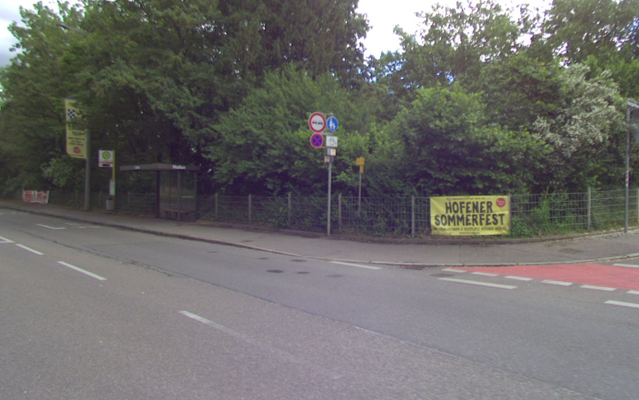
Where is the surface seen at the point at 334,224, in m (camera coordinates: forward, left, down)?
(14.76, -0.47, 0.70)

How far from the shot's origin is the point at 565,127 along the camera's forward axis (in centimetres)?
1272

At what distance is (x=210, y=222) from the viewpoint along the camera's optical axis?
20464mm

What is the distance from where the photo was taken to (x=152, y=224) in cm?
2158

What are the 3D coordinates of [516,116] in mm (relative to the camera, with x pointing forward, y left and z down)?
(13949, -5799, -2389)

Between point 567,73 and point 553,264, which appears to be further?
point 567,73

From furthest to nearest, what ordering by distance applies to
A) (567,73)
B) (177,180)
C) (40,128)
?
(40,128) → (177,180) → (567,73)

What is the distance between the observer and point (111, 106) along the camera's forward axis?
26.9 m

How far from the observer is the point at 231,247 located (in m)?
14.0

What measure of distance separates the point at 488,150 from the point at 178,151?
15232mm

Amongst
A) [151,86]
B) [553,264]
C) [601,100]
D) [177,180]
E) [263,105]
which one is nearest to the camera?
[553,264]

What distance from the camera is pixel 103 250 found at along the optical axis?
12949 mm

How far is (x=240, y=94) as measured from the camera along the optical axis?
2255 cm

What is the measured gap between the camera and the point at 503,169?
43.2 feet

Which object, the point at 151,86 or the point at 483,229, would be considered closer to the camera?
the point at 483,229

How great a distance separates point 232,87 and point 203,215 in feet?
17.7

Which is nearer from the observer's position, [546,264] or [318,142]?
[546,264]

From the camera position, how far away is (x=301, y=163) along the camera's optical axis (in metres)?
16.4

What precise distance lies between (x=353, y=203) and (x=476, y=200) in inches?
143

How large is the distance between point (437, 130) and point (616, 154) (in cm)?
579

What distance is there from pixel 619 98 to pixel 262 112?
12.0 meters

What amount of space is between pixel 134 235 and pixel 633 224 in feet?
53.7

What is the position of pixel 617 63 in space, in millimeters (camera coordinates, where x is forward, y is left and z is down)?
(19730, -12659, -5607)
